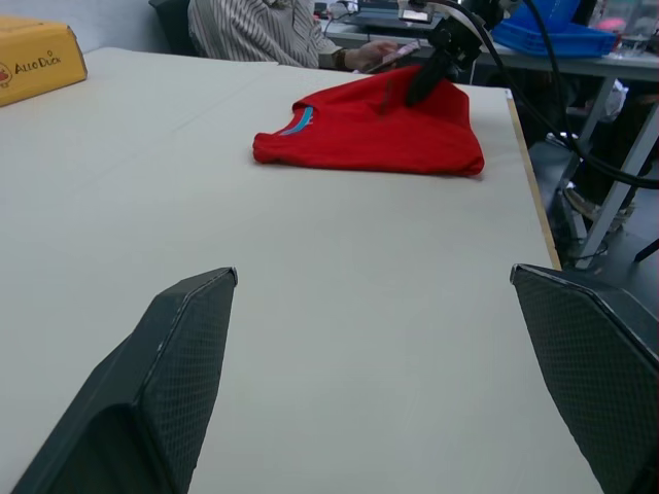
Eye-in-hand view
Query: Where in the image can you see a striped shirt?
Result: <252, 25>
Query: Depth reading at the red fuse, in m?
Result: red fuse not visible
